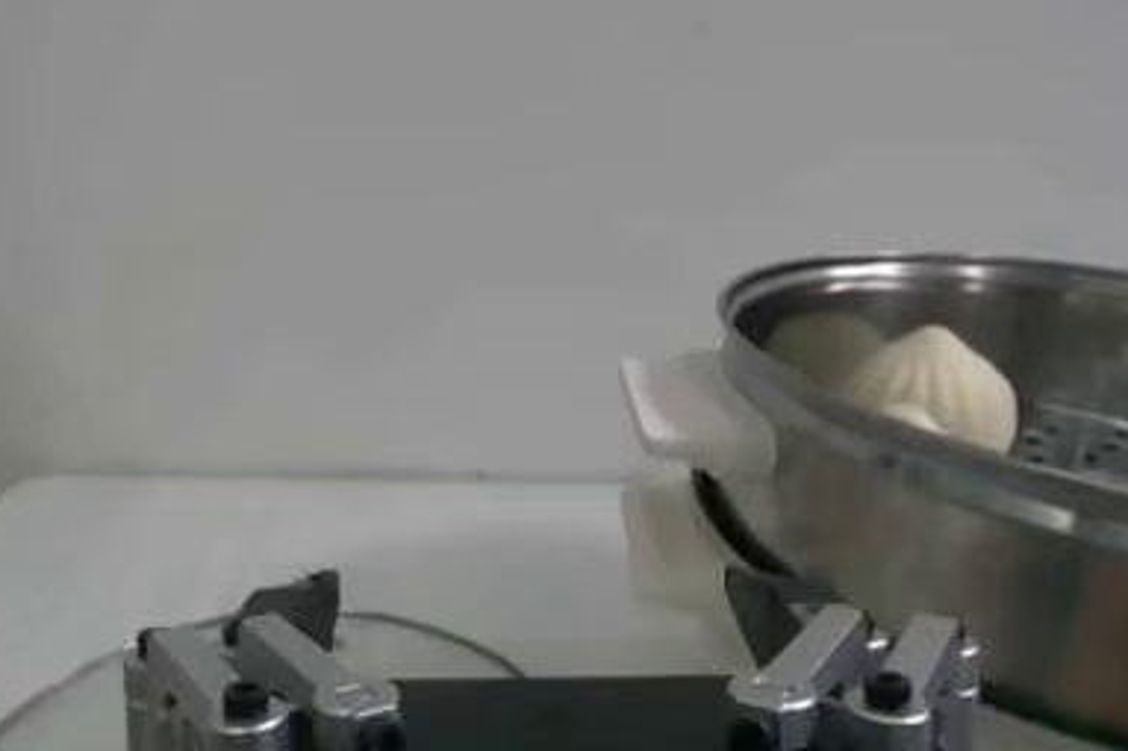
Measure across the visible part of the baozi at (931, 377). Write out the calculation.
Real size ≈ 6.7 cm
Endpoints: (870, 357), (1018, 406)
Apparent size = √((1018 - 870)² + (406 - 357)²) = 156 px
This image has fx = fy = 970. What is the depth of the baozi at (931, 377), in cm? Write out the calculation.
Distance from the camera = focal length · real size / apparent size = 970 · 6.7 / 156 = 41.7 cm
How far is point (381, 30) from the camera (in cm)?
62.4
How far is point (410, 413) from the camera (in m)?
0.712
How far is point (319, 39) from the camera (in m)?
0.625
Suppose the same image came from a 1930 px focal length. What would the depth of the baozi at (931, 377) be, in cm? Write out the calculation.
Distance from the camera = focal length · real size / apparent size = 1930 · 6.7 / 156 = 82.9 cm
